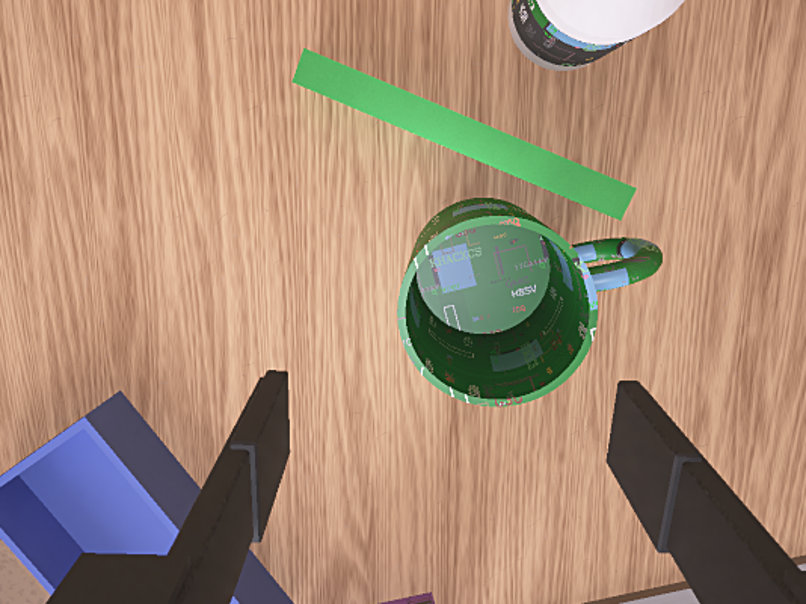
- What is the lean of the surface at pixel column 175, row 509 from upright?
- 0 degrees
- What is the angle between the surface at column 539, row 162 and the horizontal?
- 0 degrees
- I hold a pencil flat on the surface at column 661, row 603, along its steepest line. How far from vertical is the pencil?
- 89 degrees
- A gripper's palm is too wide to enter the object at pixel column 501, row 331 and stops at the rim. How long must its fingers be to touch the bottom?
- 7.3 centimetres
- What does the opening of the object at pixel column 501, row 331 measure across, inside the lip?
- 6.7 centimetres
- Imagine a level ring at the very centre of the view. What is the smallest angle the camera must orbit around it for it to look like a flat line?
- 73 degrees
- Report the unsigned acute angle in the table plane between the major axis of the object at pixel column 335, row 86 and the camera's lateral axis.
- 22 degrees
